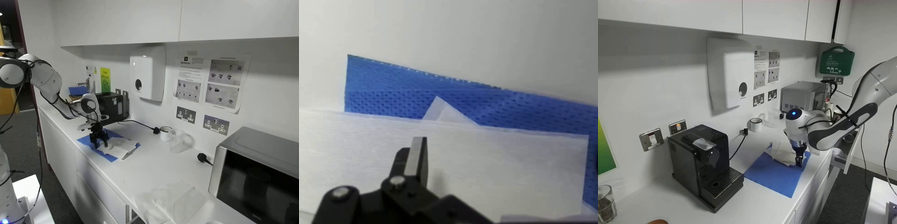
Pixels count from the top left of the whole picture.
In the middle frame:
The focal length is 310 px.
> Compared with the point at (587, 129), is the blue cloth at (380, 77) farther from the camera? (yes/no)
yes
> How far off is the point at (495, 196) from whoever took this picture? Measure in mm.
about 181 mm
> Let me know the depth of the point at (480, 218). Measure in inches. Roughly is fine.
about 3 in
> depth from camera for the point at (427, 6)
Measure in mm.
about 188 mm
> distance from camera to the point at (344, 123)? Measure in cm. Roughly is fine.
about 21 cm
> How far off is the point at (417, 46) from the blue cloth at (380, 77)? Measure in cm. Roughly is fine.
about 3 cm
